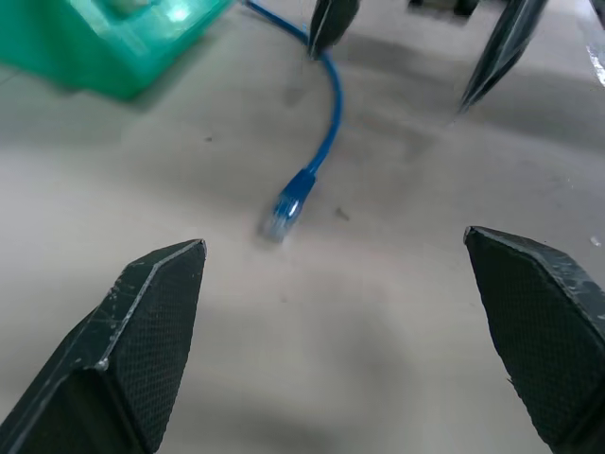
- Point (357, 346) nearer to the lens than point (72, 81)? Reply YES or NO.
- YES
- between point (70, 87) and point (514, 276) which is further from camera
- point (70, 87)
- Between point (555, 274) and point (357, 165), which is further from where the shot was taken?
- point (357, 165)
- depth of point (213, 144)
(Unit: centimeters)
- about 18.9 cm
